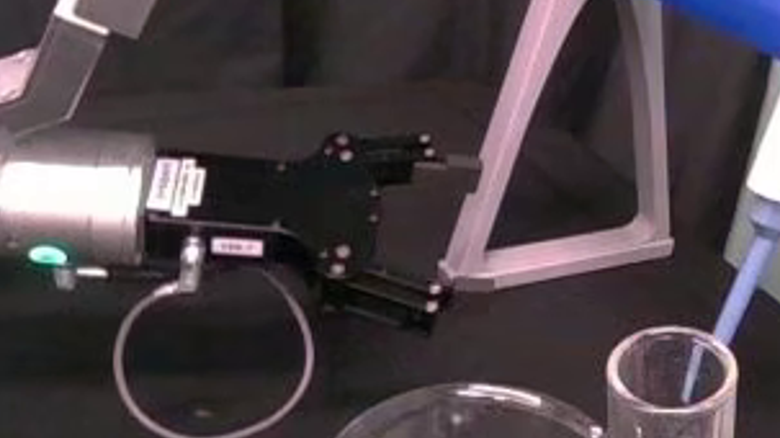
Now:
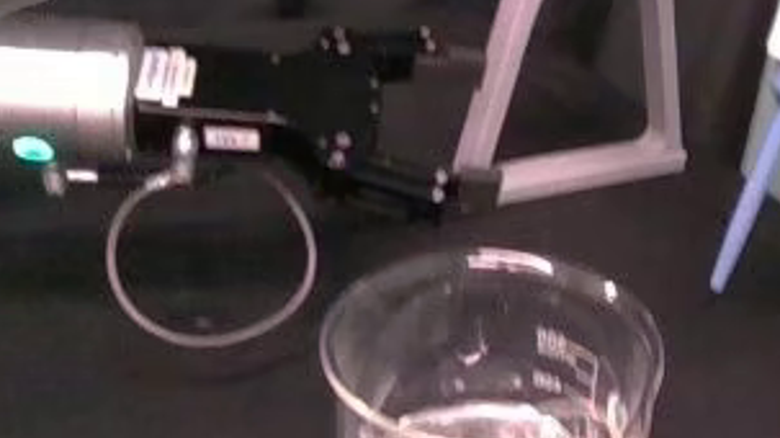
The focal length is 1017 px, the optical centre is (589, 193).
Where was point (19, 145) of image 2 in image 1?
[34, 252]
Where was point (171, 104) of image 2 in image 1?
[180, 213]
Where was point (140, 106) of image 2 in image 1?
[150, 216]
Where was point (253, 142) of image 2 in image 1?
[257, 250]
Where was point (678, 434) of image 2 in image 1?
out of view
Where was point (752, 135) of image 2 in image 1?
[743, 203]
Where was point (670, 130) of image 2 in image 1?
[659, 218]
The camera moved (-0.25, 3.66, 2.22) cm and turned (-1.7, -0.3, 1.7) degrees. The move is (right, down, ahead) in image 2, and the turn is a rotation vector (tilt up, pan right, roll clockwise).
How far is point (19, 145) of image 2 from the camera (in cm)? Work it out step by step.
Same point in image 1: (34, 252)
Lens distortion: small
Corrected for the turn = (34, 252) rotated by (1.7, 0.3, -1.7) degrees = (43, 238)
Parallax in y = 238 - 145 = 93 px
Pixels from centre = 238 - 193 = 45 px
Depth = (focal length * move down - pixels from centre * move ahead) / parallax = (1017 * 3.66 - 45 * 2.22) / 93 = (3722.22 - 99.9) / 93 = 3622.32 / 93 = 38.9 cm
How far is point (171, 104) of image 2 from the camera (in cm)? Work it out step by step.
Same point in image 1: (180, 213)
Lens distortion: small
Corrected for the turn = (180, 213) rotated by (1.7, 0.3, -1.7) degrees = (187, 195)
Parallax in y = 195 - 104 = 91 px
Pixels from centre = 195 - 193 = 2 px
Depth = (focal length * move down - pixels from centre * move ahead) / parallax = (1017 * 3.66 - 2 * 2.22) / 91 = (3722.22 - 4.44) / 91 = 3717.78 / 91 = 40.9 cm
